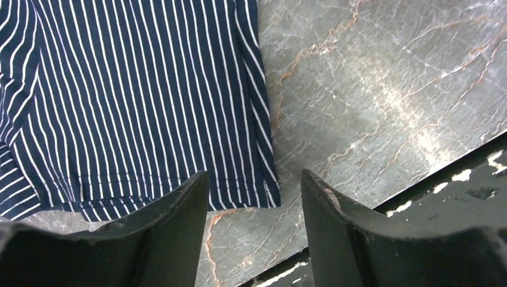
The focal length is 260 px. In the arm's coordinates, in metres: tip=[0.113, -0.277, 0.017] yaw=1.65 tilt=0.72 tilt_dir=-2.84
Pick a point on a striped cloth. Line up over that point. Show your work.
Striped cloth: pixel (134, 110)
Going straight down, the gripper lands at: (255, 174)
Error right in the image ≈ -0.075 m
Error up in the image ≈ 0.038 m
Image right, in the arm's axes = (cos(yaw), sin(yaw)) = (cos(1.65), sin(1.65)) = (-0.079, 0.997)
Image up, in the arm's axes = (-sin(yaw), cos(yaw)) = (-0.997, -0.079)
Move = error right × image right + error up × image up = -0.075 × (-0.079, 0.997) + 0.038 × (-0.997, -0.079) = (-0.032, -0.078) m
Target = tip + move = (0.113, -0.277) + (-0.032, -0.078) = (0.081, -0.355) m
Distance to move = √((-0.032)² + (-0.078)²) = 0.084 m
Lined up already (within 0.02 m)? 0.084 ≥ 0.02, so no
